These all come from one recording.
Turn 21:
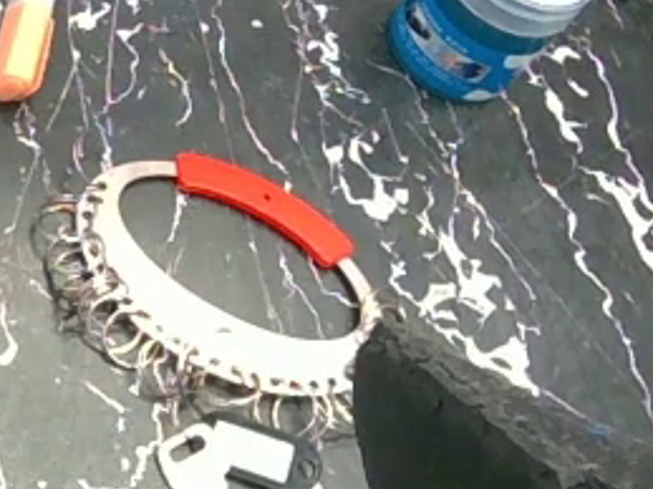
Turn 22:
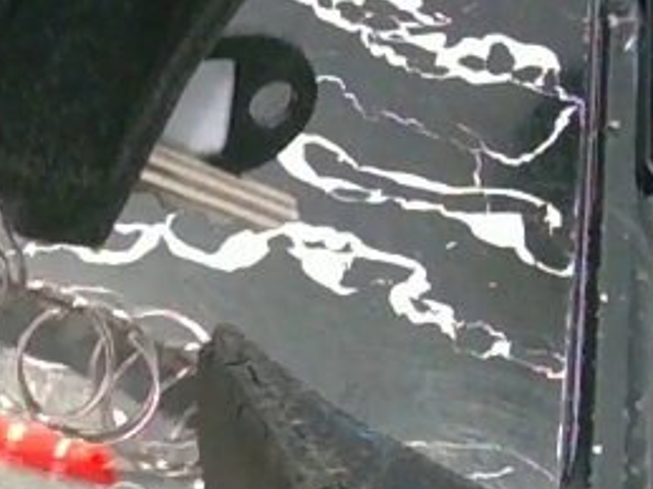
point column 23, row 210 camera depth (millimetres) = 127
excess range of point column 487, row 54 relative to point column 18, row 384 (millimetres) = 108
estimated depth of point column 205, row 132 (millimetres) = 140
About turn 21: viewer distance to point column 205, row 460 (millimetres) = 401
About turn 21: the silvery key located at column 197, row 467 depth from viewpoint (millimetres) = 399
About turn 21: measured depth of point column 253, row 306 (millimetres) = 442
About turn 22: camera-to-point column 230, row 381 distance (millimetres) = 121
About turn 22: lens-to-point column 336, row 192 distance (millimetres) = 392
